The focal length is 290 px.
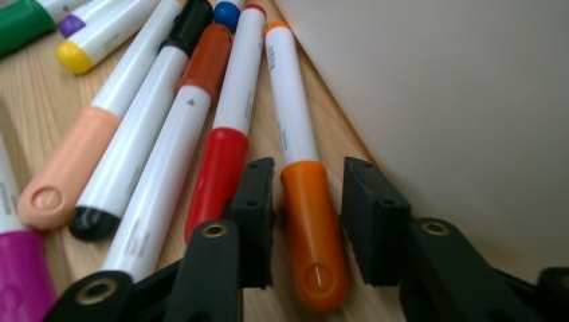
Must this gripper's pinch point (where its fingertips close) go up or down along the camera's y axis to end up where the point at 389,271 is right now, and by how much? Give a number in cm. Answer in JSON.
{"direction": "down", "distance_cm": 2.1}

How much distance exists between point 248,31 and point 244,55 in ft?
0.059

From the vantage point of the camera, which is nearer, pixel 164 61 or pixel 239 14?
pixel 164 61

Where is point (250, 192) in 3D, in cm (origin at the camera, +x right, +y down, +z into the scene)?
(-0.9, 0.8, 7.4)

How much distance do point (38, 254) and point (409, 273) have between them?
111 millimetres

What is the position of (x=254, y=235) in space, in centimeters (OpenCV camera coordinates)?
(-0.7, 1.7, 6.8)

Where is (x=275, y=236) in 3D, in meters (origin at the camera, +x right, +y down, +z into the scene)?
(-0.003, 0.024, 0.092)

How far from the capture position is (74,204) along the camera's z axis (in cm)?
10.2

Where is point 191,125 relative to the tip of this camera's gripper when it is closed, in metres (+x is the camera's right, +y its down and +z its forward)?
(-0.047, -0.021, 0.006)

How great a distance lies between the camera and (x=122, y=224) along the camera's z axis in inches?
3.72

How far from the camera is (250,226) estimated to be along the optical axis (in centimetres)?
6.8

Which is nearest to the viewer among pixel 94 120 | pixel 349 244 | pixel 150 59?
pixel 349 244

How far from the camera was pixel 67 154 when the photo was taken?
0.106m

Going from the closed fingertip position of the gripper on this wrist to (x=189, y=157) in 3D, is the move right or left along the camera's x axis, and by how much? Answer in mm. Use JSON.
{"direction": "left", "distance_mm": 46}

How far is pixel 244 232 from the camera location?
6.8 cm

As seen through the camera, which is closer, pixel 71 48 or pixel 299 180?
pixel 299 180

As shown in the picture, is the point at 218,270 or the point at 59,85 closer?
the point at 218,270

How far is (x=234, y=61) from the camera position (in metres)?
0.137

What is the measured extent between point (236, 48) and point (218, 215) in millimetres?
87

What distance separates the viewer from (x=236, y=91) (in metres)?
0.125

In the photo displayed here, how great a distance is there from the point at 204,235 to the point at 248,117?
0.068 m

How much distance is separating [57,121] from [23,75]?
4.1 cm

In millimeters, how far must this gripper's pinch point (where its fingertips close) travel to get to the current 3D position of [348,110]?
37

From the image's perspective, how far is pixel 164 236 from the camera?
0.101 meters

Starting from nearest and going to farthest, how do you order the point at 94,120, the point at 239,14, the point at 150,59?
the point at 94,120, the point at 150,59, the point at 239,14

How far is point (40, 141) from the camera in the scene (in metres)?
0.127

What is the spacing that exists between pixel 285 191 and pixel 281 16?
0.127 meters
